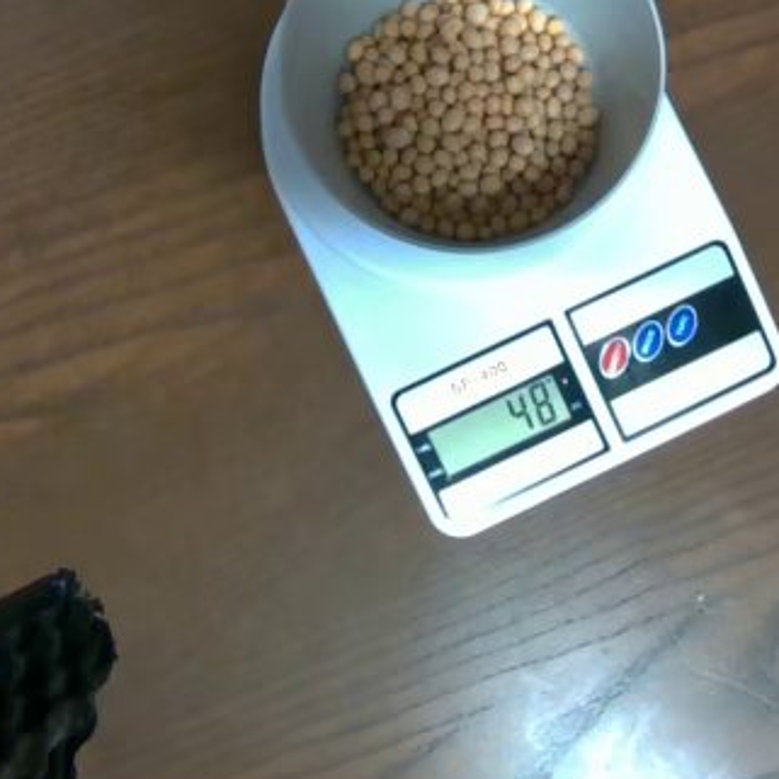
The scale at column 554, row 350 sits 20.8 cm from the gripper's fingertips.
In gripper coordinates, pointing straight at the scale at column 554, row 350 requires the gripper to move down.
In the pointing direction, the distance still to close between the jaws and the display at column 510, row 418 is 18.7 cm.
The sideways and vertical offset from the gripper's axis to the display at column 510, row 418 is 1.2 cm right and 8.1 cm down.
